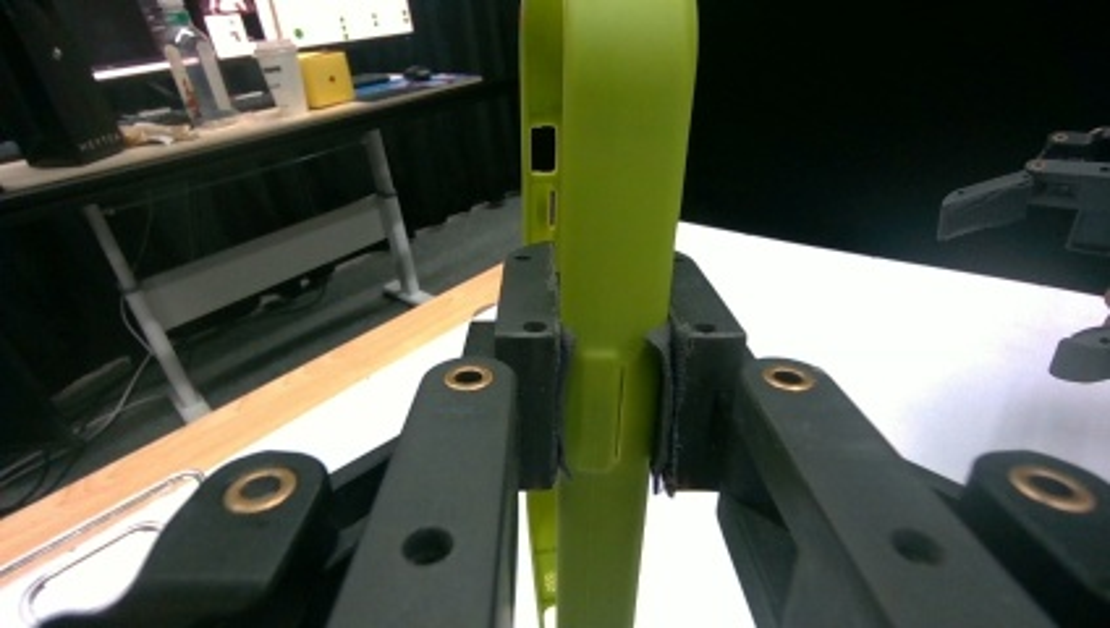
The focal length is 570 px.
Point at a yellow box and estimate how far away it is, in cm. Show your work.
Location: (325, 71)
Edges: (305, 81), (349, 72)
Span in pixels = √((349 - 305)² + (81 - 72)²) = 45 px
Physical span ≈ 9.8 cm
Distance from the camera = focal length × physical span / span in pixels = 570 × 9.8 / 45 = 124.1 cm
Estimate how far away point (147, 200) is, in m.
1.453
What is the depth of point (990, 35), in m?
0.687
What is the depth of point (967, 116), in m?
0.735
